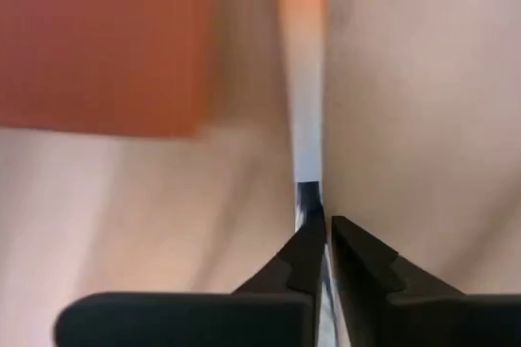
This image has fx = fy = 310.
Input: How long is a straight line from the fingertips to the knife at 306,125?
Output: 39 millimeters in a straight line.
